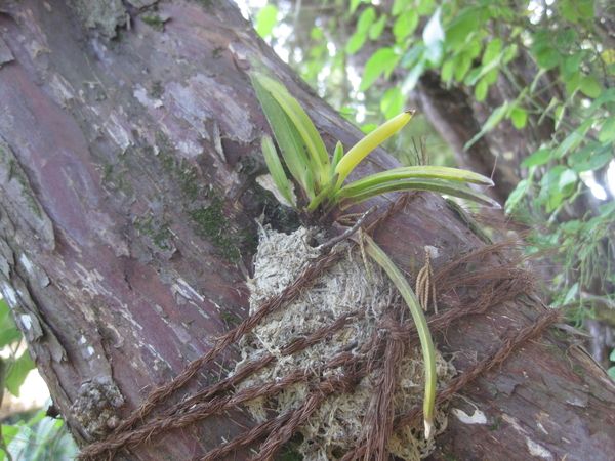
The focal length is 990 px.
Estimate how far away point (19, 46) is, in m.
0.496
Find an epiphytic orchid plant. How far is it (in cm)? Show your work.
Pixel: (343, 195)
Edge pixels: (263, 75), (433, 431)
Span in pixels = √((433 − 263)² + (431 − 75)²) = 395 px
True span ≈ 18.0 cm
Depth = focal length × true span / span in pixels = 990 × 18.0 / 395 = 45.1 cm
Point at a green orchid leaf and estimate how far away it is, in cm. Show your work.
Pixel: (414, 186)
Edge pixels: (336, 195), (492, 199)
Span in pixels = √((492 − 336)² + (199 − 195)²) = 156 px
True span ≈ 7.1 cm
Depth = focal length × true span / span in pixels = 990 × 7.1 / 156 = 45.1 cm
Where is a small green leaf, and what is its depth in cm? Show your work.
Pixel: (417, 324)
Edge pixels: (366, 234), (429, 436)
Span in pixels = √((429 − 366)² + (436 − 234)²) = 212 px
True span ≈ 9.2 cm
Depth = focal length × true span / span in pixels = 990 × 9.2 / 212 = 43.0 cm
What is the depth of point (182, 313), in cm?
45.2
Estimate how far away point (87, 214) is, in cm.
46.2
